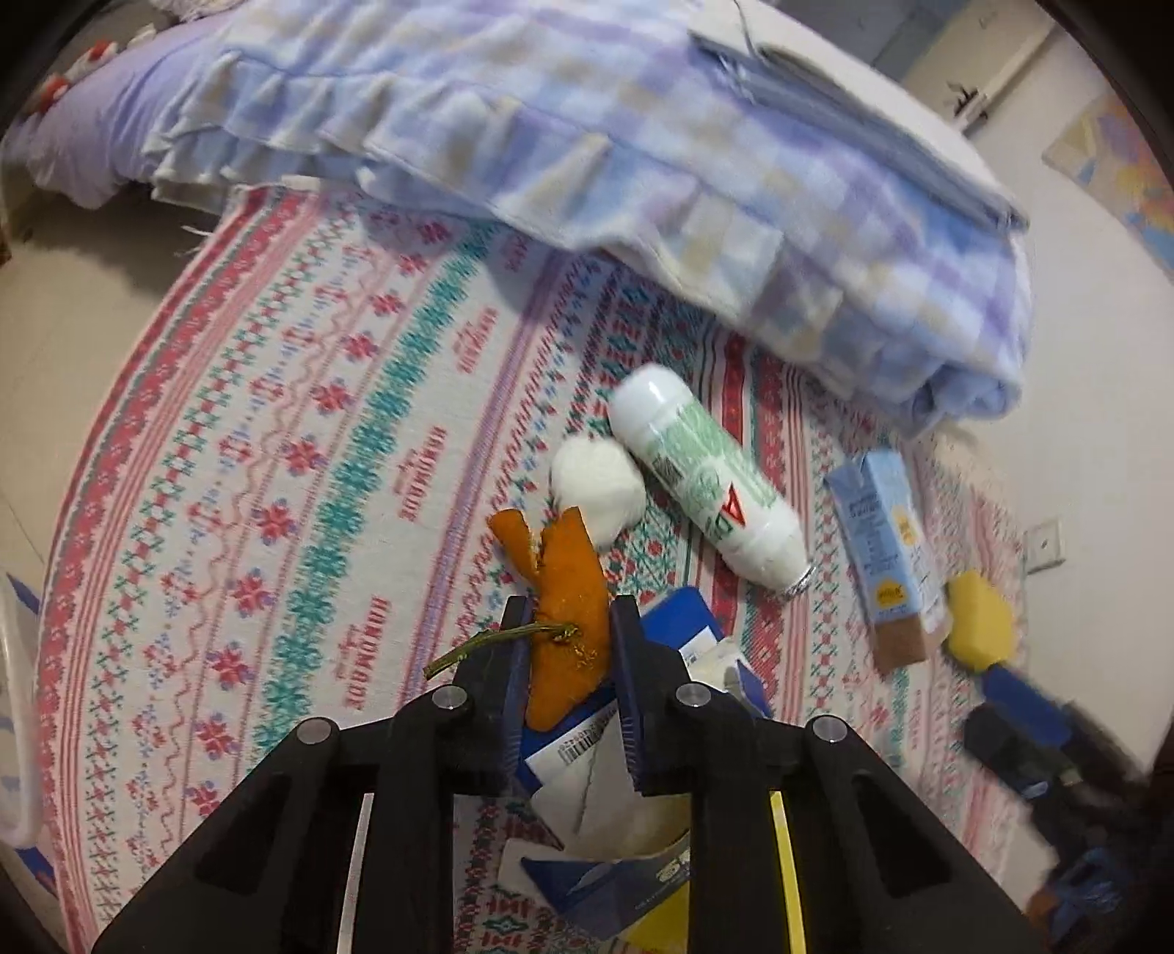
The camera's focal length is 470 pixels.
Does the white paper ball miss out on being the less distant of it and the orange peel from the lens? Yes
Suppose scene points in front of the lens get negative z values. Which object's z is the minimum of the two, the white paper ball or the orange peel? The white paper ball
